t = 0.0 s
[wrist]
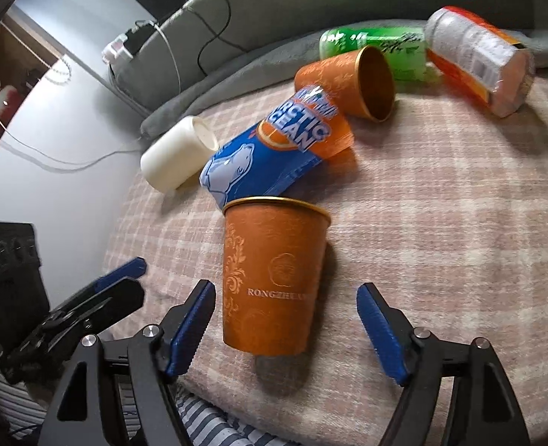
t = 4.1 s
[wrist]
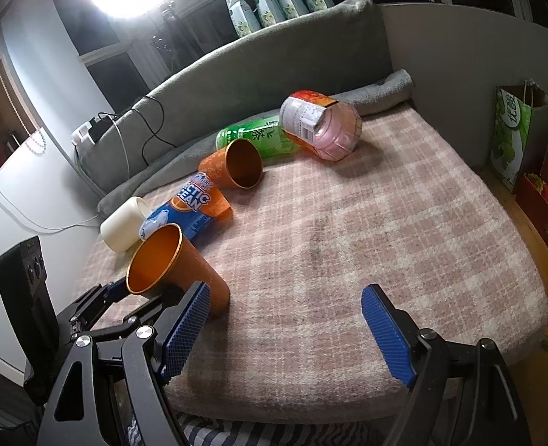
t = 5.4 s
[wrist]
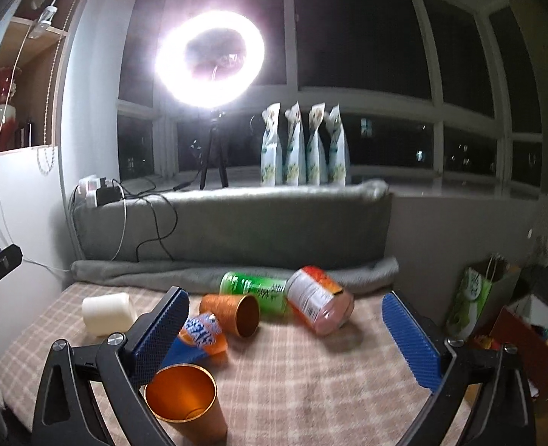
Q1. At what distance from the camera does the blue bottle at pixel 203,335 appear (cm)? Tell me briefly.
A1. 28cm from the camera.

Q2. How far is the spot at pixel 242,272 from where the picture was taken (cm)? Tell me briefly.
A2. Depth: 46cm.

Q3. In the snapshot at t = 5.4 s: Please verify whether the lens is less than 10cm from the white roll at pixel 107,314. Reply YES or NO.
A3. NO.

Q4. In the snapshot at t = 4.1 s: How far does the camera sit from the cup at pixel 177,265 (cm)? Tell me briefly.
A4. About 16cm.

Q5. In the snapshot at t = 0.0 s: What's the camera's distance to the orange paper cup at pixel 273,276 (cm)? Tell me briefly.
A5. 12cm.

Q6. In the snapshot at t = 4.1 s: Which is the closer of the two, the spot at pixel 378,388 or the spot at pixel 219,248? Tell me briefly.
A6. The spot at pixel 378,388, I think.

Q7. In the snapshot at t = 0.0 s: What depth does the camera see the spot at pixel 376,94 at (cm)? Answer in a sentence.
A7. It's about 19cm away.

